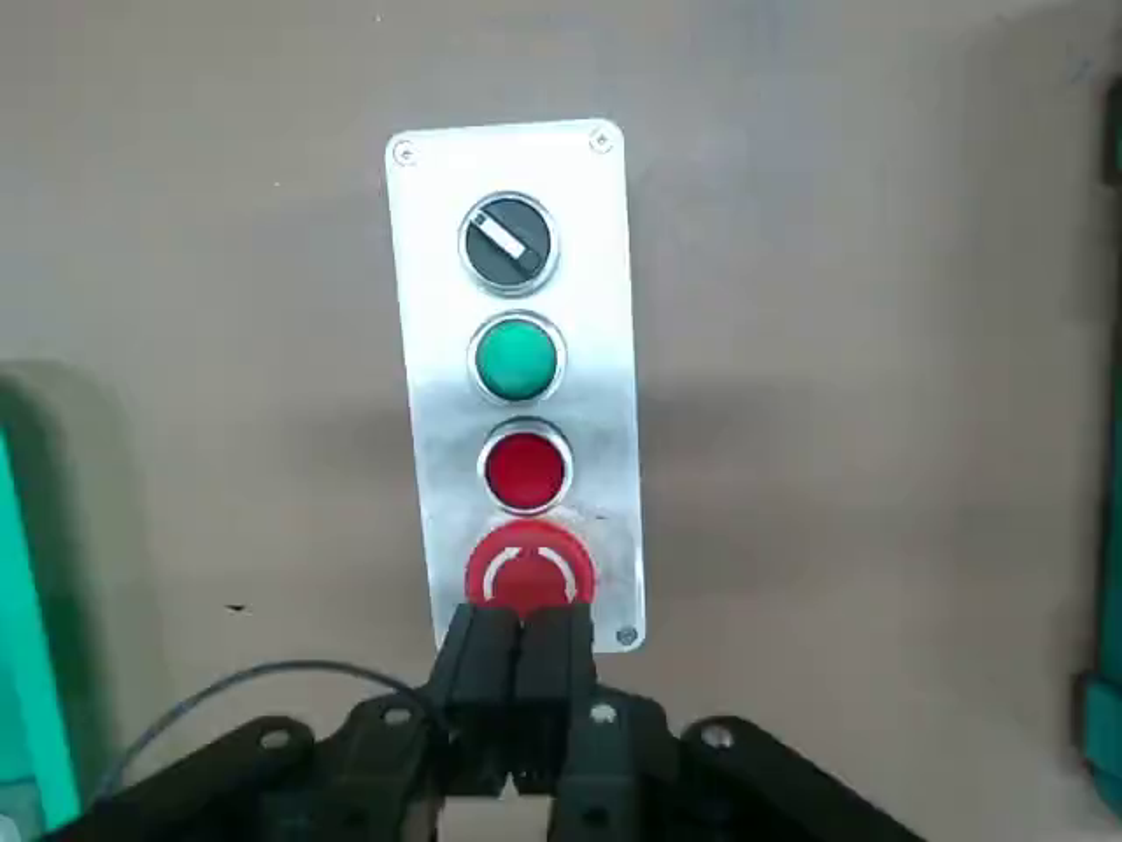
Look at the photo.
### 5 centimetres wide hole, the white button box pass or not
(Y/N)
N

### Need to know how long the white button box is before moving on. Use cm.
approx. 12.7 centimetres

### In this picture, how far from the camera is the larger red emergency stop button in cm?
approx. 19.9 centimetres

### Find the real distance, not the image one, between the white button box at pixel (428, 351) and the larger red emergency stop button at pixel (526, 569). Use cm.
approx. 7.1 centimetres

